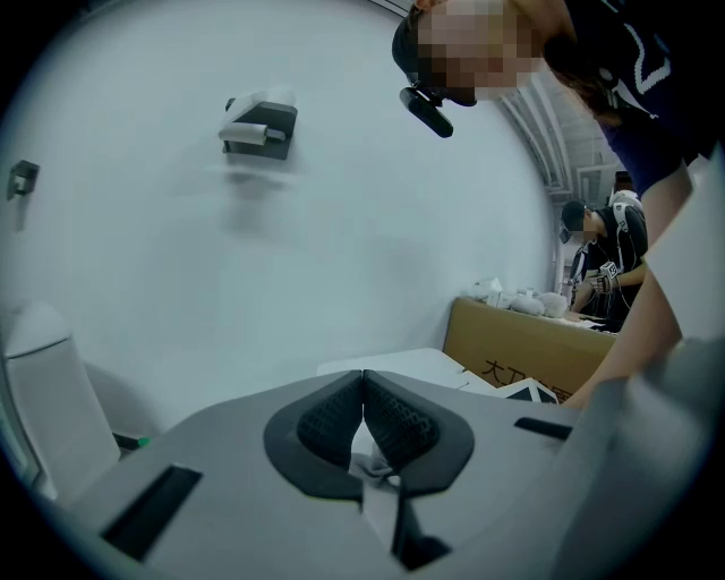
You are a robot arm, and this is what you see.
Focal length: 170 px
[request] quick check: the surface at 366,339 or the surface at 373,366 closer to cam?
[reply] The surface at 373,366
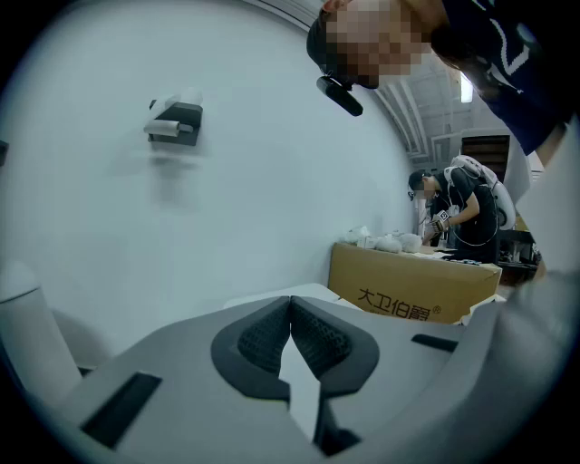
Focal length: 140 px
[request] quick check: the surface at 394,269 or the surface at 350,310 closer to cam?
[reply] The surface at 350,310
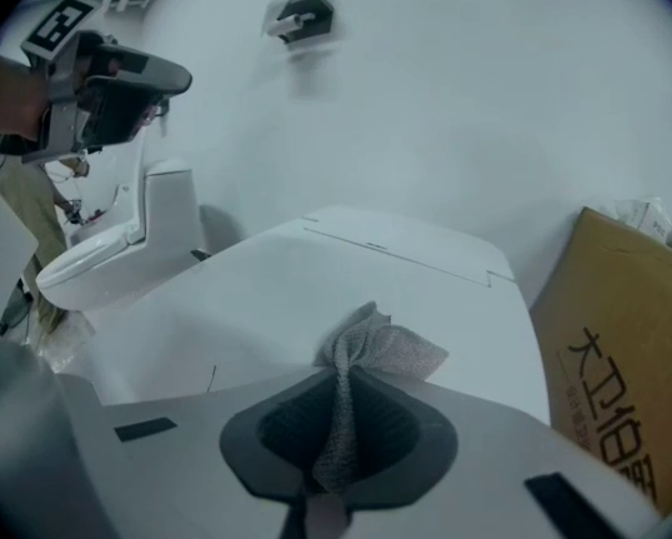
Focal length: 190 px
[request] quick check: the surface at 199,368 or the surface at 511,335 closer to cam?
[reply] The surface at 199,368
